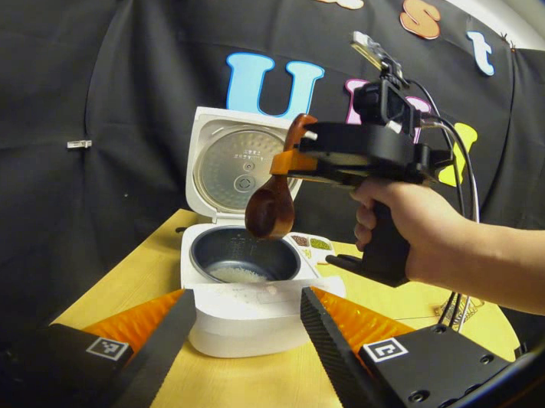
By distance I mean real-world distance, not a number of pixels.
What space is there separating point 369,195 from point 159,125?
775mm

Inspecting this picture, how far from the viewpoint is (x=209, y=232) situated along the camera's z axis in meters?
0.46

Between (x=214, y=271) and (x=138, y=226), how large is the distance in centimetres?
57.1

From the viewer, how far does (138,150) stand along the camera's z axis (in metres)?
0.76

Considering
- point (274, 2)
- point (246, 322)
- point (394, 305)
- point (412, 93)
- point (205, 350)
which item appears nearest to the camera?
point (246, 322)

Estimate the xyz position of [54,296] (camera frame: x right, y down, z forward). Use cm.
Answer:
(-80.4, 44.5, 58.7)

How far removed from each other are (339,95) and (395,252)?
72.0 centimetres

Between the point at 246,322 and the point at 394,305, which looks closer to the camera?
the point at 246,322

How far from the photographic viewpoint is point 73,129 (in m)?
0.58

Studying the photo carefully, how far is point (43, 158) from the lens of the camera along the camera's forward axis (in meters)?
0.49

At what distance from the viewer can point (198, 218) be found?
2.682 ft

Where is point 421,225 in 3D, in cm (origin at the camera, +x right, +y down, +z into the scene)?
(10.9, 2.1, 15.6)

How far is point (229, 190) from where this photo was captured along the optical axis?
47.5 cm

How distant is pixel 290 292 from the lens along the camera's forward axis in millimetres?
300

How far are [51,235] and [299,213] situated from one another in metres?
0.90

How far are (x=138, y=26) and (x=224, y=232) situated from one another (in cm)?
87.8

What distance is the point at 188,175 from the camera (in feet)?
1.37

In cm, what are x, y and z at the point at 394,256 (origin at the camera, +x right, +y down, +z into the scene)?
(10.0, 5.1, 17.9)

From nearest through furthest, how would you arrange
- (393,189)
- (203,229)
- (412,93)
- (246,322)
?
(393,189)
(246,322)
(203,229)
(412,93)

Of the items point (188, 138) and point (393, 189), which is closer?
point (393, 189)

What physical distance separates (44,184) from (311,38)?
1048 mm

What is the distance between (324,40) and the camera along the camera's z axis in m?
0.65

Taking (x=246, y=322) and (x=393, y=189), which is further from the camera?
(x=246, y=322)
